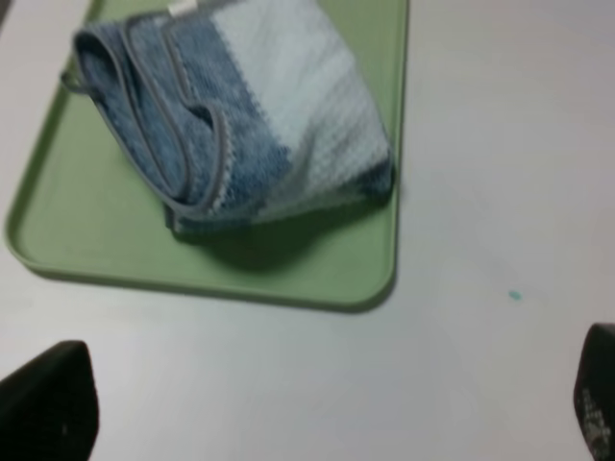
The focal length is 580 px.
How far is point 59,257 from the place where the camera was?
39.9cm

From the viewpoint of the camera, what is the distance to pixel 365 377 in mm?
381

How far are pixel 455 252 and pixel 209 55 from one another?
22.4cm

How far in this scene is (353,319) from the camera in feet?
1.31

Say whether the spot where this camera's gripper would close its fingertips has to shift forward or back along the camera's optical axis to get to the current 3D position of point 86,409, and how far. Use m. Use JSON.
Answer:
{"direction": "back", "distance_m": 0.026}

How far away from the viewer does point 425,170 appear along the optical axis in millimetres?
464

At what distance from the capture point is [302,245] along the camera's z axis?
41.7 cm

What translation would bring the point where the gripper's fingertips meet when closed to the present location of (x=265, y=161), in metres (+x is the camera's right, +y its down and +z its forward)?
(-0.031, -0.073, 0.224)

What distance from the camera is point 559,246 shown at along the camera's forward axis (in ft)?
1.45

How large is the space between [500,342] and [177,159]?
0.813ft

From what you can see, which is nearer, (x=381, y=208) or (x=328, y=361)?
(x=328, y=361)

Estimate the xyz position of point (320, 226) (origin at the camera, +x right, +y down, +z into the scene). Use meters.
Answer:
(0.006, -0.006, 0.425)

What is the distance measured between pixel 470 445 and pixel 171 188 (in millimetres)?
247

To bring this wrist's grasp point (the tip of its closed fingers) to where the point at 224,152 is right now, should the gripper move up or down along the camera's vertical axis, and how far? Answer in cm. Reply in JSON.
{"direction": "up", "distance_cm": 7.7}

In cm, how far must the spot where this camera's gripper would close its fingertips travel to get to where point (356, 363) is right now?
26.8

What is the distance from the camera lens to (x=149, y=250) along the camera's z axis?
0.41m

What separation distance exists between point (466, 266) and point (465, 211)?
4.7 centimetres

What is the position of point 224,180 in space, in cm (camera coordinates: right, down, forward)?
(-5.0, -3.1, 33.1)

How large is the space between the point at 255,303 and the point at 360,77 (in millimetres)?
175

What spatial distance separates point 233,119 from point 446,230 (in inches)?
7.15

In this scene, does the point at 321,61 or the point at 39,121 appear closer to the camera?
the point at 321,61

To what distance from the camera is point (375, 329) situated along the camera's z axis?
397 millimetres

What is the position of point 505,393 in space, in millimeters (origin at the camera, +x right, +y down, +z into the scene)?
(127, 104, 385)

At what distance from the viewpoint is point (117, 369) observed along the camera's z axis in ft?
0.35
